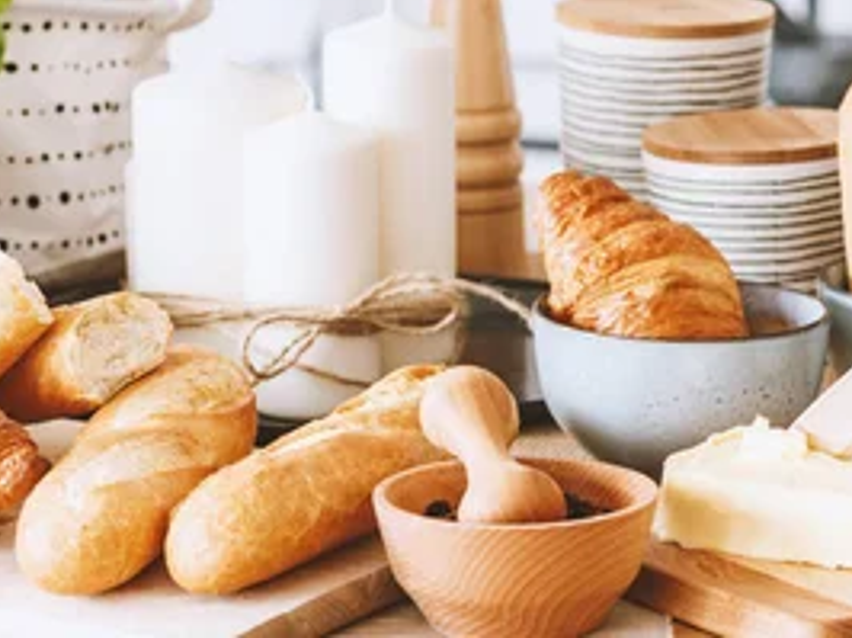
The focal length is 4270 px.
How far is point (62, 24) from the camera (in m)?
2.207
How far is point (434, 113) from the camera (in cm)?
205.9
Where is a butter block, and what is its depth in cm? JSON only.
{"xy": [808, 498], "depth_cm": 171.8}
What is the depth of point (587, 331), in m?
1.868
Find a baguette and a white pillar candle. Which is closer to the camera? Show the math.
Baguette: pixel (299, 492), depth ≈ 172.4 cm
White pillar candle: pixel (312, 248), depth ≈ 201.6 cm
Comparison: 172.4 < 201.6
Closer to the camera: baguette
